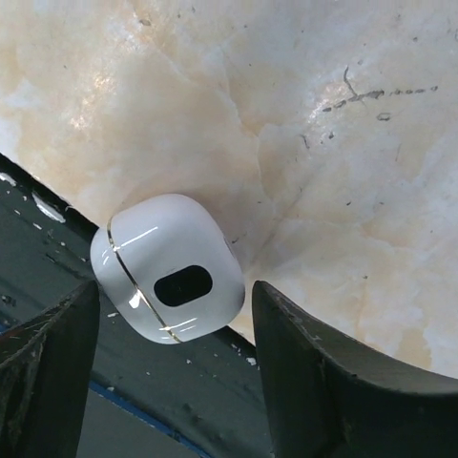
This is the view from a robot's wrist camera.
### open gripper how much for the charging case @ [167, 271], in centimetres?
Approximately 4.1 cm.

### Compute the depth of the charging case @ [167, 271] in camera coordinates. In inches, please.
Approximately 5.0 in.

